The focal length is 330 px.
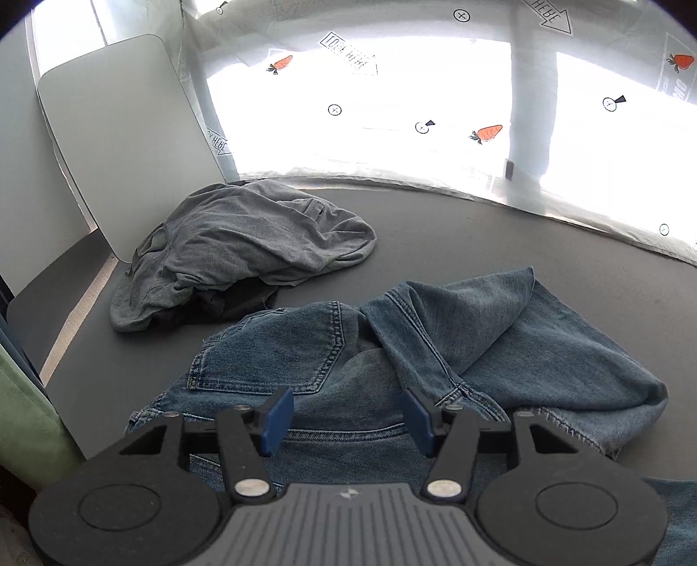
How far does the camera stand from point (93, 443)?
0.328 metres

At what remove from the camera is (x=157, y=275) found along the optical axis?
1.529ft

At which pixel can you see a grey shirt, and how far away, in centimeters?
(244, 248), 46.2 centimeters

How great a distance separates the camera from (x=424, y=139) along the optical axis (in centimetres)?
58.7

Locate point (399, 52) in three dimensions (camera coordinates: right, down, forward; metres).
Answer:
(0.101, -0.509, 0.464)

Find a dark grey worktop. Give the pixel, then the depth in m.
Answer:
[458,235], 0.546 m

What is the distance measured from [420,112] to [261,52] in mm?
411

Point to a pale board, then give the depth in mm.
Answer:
(126, 144), 570 mm

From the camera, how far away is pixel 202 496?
0.054m

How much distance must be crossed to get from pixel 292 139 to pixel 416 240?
1.462 ft

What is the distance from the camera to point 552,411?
0.894ft

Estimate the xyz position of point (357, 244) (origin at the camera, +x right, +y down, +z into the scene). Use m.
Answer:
(0.018, -0.124, 0.546)

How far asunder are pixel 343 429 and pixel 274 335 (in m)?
0.115

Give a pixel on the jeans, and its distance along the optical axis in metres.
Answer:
(501, 331), 0.361 metres

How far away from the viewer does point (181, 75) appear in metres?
0.627

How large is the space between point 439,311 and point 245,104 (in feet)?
2.425

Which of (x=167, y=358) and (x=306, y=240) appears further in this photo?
(x=306, y=240)

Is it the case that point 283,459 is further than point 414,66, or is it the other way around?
point 414,66

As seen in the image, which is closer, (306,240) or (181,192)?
(306,240)

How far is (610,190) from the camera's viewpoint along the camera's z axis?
1.503ft

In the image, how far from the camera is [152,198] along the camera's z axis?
66.6 cm
